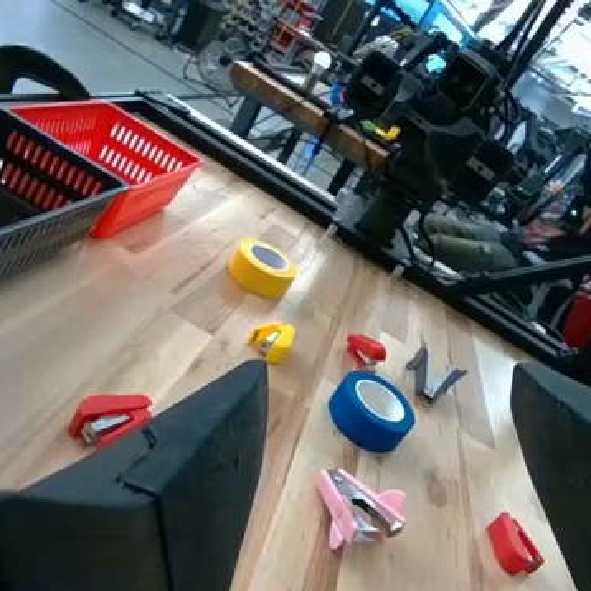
What is the distance between the roll at (370, 411) and the black slotted basket at (15, 195), measured point to point? 305 mm.
Which is nearer to the camera, would you say: the pink staple remover or the roll at (370, 411)? The pink staple remover.
I'm wondering whether the roll at (370, 411) is less wide than 40 mm. Reply YES or NO. NO.
How far off is the black slotted basket from whoever took this picture? 390 mm.
